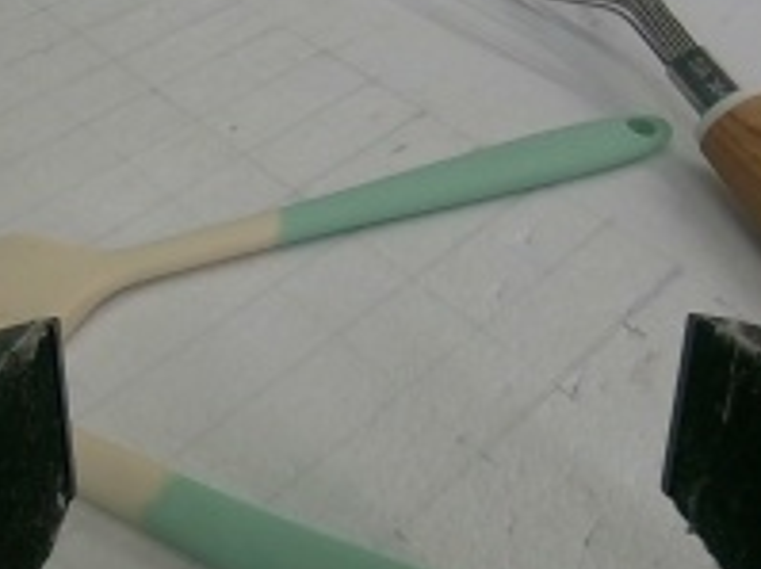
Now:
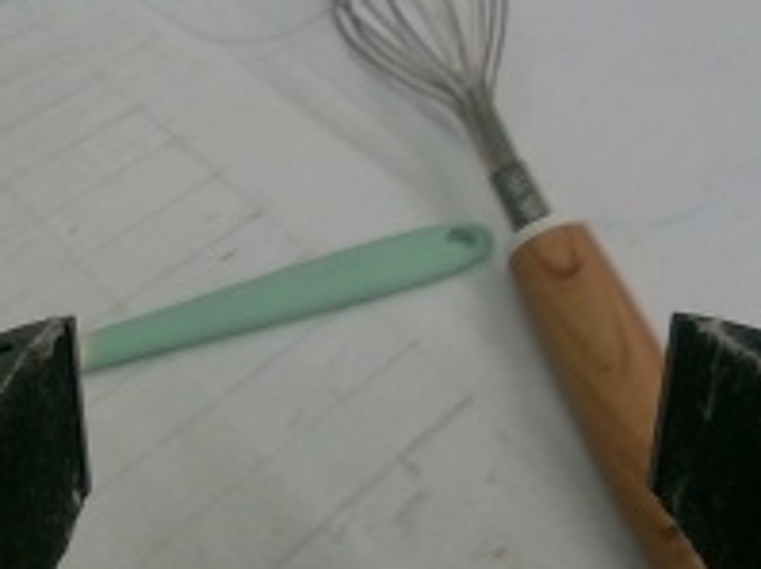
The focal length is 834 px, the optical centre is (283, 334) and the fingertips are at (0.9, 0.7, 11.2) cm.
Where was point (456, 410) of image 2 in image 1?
[668, 279]
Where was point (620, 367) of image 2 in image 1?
out of view
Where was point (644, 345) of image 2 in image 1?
out of view
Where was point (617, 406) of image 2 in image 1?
out of view
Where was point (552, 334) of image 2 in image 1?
out of view
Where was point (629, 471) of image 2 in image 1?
out of view
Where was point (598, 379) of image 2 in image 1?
out of view
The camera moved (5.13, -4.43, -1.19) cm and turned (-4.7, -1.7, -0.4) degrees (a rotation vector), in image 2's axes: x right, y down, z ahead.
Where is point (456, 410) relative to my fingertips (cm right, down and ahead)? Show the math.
Same point in image 1: (668, 279)
Lens distortion: small
With the camera's turn undone = (668, 279) rotated by (4.7, 1.7, 0.4) degrees = (703, 211)
Shift in x = 703 − 456 = 247 px
Pixels from centre = 703 − 283 = 420 px
Depth = (focal length × move right − pixels from centre × move ahead) ÷ shift = (834 × 5.13 − 420 × (-1.19)) ÷ 247 = (4278.42 − (-499.8)) ÷ 247 = 4778.22 ÷ 247 = 19.3 cm
Right of the camera = (x − centre x) × depth ÷ focal length = (456 − 283) × 19.3 ÷ 834 = 4.0 cm
Down from the camera = (y − centre y) × depth ÷ focal length = (410 − 334) × 19.3 ÷ 834 = 1.8 cm
Offset = (right, down, depth) − fingertips = (4.0, 1.8, 19.3) − (0.9, 0.7, 11.2) = (3.1, 1.1, 8.1) cm
Between the fingers? no
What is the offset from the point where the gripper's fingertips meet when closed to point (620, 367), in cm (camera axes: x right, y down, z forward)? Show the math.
Same point in image 1: out of view, so can't triangulate
Estimated depth ≈ 17.5 cm
Right of the camera = (x − centre x) × depth ÷ focal length = (620 − 283) × 17.5 ÷ 834 = 7.1 cm
Down from the camera = (y − centre y) × depth ÷ focal length = (367 − 334) × 17.5 ÷ 834 = 0.7 cm
Offset = (right, down, depth) − fingertips = (7.1, 0.7, 17.5) − (0.9, 0.7, 11.2) = (6.2, 0.0, 6.3) cm
Between the fingers? no
